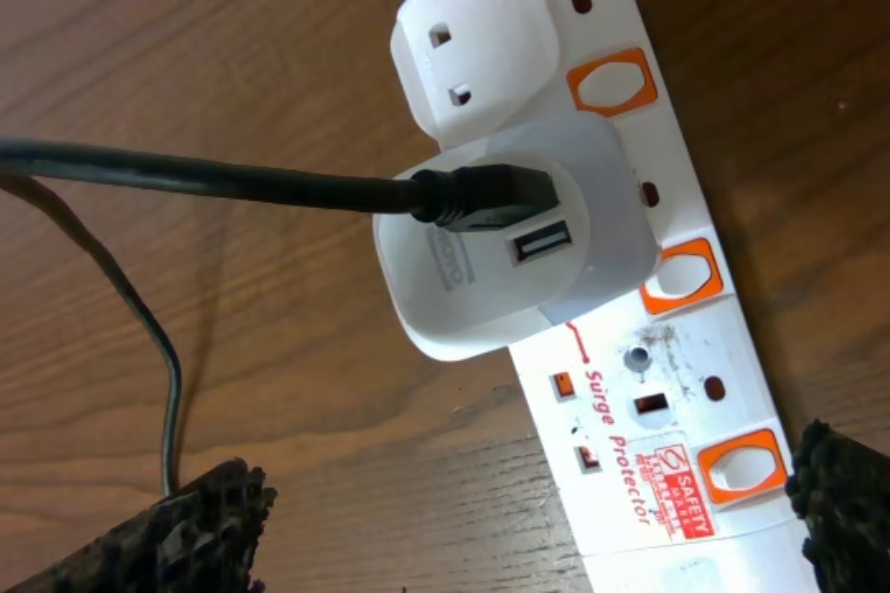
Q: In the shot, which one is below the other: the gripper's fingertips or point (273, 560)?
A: Point (273, 560)
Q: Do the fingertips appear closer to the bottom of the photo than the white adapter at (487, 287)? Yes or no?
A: Yes
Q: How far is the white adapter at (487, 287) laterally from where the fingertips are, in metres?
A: Left: 0.004 meters
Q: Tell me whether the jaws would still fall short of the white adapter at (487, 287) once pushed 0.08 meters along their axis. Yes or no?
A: No
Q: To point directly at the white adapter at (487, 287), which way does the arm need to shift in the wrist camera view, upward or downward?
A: Up
